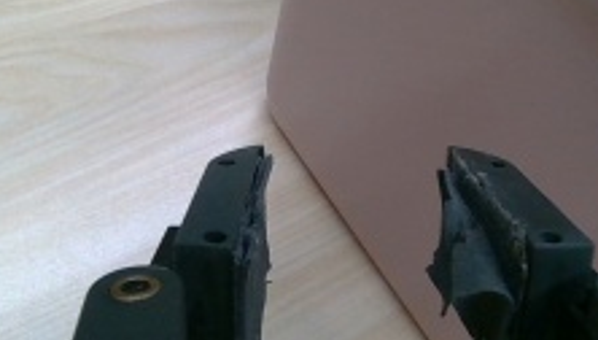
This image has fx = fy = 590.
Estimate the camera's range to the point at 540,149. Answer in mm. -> Around 113 millimeters
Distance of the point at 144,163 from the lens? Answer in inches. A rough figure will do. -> Around 8 inches
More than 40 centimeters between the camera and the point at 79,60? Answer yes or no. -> No
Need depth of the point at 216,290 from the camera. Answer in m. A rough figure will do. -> Around 0.08 meters
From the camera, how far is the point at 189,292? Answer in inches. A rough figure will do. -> Around 3 inches
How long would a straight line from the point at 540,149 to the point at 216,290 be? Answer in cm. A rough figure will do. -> Around 7 centimeters
